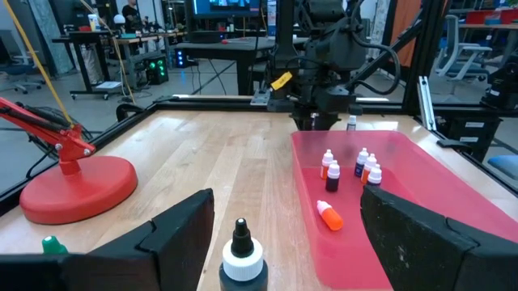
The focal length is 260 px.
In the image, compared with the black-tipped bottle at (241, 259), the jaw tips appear higher.
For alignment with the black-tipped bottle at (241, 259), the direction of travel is left.
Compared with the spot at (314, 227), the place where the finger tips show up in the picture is higher.
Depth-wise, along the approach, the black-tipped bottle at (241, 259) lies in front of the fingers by 4.3 cm.
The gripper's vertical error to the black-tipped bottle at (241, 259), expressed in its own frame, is 7.4 cm down.
